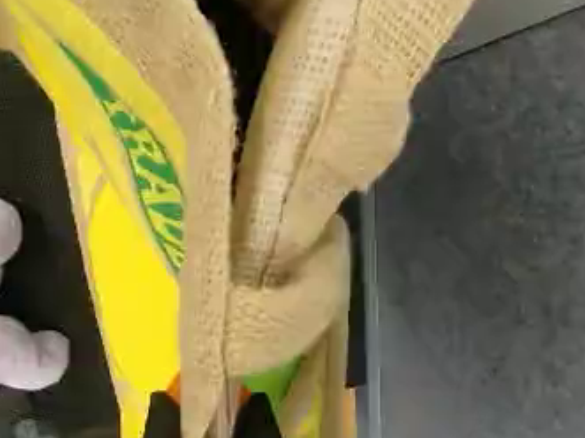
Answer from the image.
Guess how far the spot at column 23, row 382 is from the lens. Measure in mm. 439 millimetres.
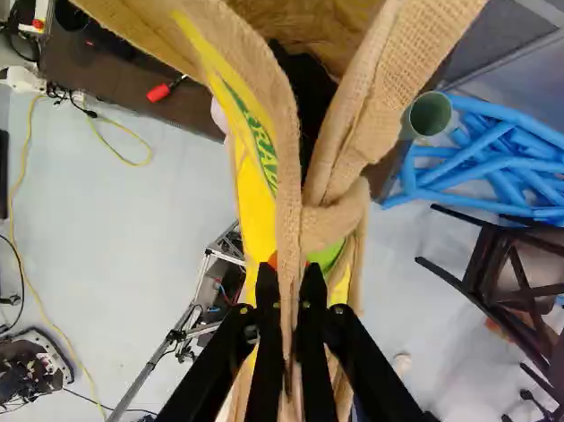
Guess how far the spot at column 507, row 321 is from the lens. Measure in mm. 710 millimetres.
